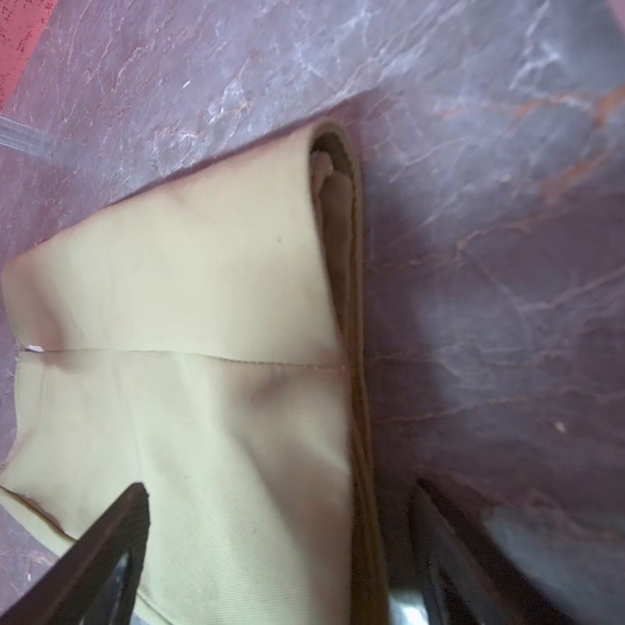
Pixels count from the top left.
1. Tell me whether the folded-over roll @ <188, 304> is left or right of the end effector. Use a full sentence.
For alignment with the folded-over roll @ <188, 304>, the direction of travel is left.
2. which way in the cam pic up or down so the jaws face the folded-over roll @ <188, 304>
Use a full sentence.
In the wrist camera image, pointing straight at the folded-over roll @ <188, 304> requires the gripper to move up.
3. Moving forward 1 inch along where it's aimed, does the hand stay short of the folded-over roll @ <188, 304>? Answer yes or no.
Yes
